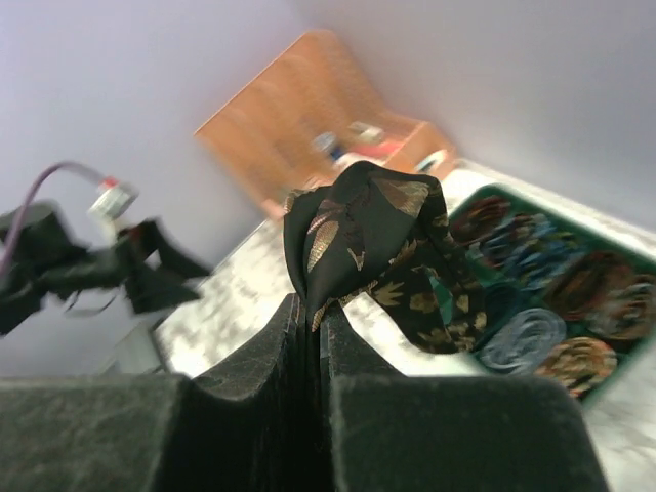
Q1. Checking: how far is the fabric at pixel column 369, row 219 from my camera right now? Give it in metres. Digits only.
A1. 0.147

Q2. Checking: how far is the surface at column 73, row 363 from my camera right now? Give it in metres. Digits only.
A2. 0.936

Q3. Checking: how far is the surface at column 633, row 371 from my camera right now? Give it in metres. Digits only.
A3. 0.484

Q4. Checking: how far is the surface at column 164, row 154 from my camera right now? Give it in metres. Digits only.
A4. 0.841

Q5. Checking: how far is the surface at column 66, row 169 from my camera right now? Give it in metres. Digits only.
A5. 0.756

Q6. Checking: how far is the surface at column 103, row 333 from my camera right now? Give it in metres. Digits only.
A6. 0.945

